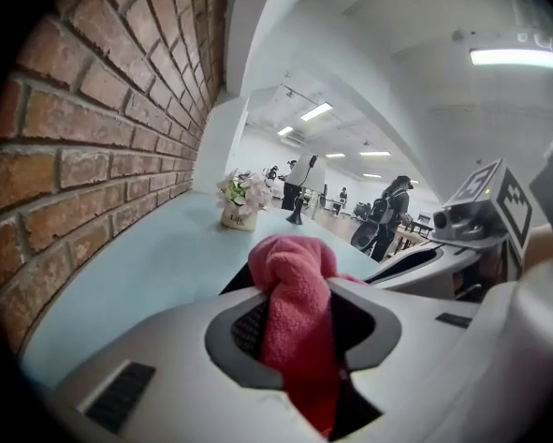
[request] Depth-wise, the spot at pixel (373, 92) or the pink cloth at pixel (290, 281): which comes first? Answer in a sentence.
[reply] In the depth comparison of the spot at pixel (373, 92) and the pink cloth at pixel (290, 281), the closer one is the pink cloth at pixel (290, 281).
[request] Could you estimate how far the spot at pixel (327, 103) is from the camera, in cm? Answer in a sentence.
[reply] From the viewpoint of this photo, the spot at pixel (327, 103) is 221.7 cm away.
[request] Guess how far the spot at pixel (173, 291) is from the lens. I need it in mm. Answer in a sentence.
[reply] The camera is separated from the spot at pixel (173, 291) by 182 mm.
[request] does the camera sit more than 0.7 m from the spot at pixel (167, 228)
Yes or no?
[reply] no
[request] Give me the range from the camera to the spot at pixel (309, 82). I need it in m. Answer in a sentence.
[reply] The depth of the spot at pixel (309, 82) is 2.005 m.
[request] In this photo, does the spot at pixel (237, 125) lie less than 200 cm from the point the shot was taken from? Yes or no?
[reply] yes
